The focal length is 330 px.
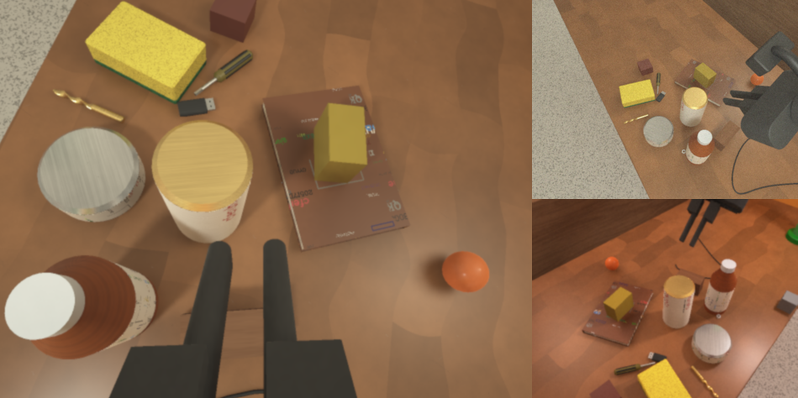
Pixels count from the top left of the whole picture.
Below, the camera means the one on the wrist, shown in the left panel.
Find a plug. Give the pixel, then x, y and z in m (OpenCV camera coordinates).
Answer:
(196,106), at (-0.075, -0.098, 0.355)

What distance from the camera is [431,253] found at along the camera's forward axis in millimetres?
351

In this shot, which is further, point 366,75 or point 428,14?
point 428,14

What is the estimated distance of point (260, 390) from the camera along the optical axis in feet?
0.94

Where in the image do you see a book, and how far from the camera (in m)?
(328, 200), 0.338 m

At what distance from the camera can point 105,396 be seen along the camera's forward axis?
27.3 cm

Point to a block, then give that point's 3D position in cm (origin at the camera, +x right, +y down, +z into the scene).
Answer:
(237,334), at (-2.2, 10.5, 25.9)

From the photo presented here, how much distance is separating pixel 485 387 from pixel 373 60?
37.7 centimetres

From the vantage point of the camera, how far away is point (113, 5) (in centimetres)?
39.0

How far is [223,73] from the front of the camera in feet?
1.21

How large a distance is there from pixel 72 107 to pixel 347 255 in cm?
32.2

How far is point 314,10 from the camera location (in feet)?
1.41

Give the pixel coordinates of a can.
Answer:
(203, 178)

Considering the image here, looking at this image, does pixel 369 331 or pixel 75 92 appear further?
pixel 75 92

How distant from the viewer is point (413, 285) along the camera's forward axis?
0.34 metres

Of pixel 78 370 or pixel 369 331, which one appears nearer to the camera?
pixel 78 370

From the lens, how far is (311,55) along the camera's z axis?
0.41 meters

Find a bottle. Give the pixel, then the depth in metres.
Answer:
[81,306], 0.167 metres

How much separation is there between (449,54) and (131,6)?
39.6 cm

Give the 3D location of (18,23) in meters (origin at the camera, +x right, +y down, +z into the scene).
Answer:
(-0.806, -0.572, 1.078)

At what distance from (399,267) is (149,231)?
0.25m

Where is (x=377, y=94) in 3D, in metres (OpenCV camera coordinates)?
(0.136, -0.127, 0.404)

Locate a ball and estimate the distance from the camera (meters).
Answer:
(465, 271), 0.311 meters
